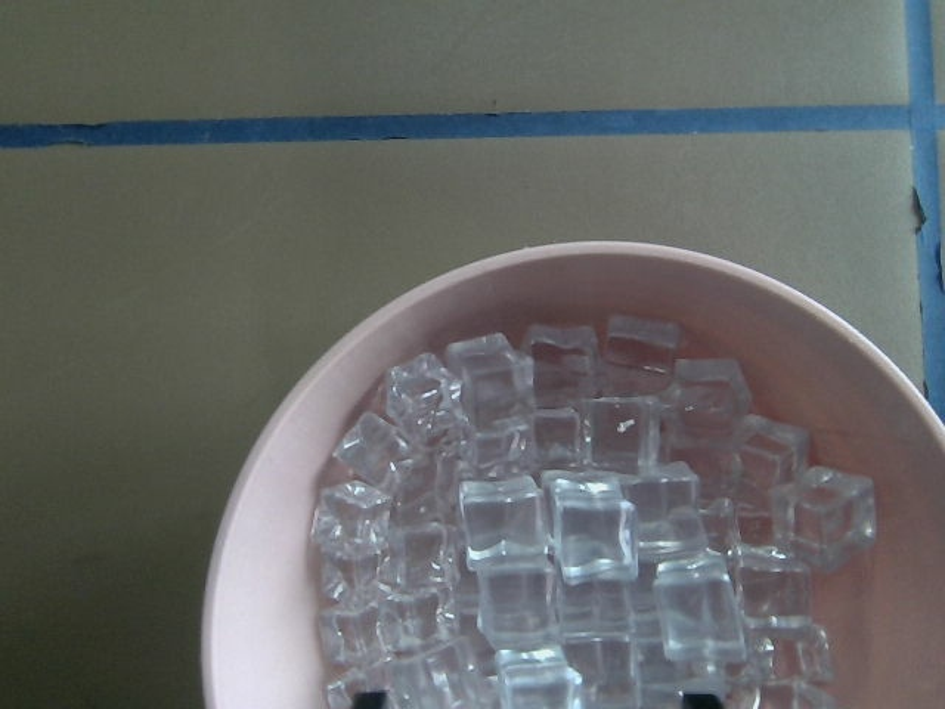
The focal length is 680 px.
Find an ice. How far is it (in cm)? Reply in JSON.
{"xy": [824, 516], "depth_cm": 21.0}
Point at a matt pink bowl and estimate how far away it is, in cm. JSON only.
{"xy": [815, 372], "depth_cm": 19.4}
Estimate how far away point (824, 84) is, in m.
0.28
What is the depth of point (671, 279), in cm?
18.7
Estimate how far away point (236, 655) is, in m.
0.18
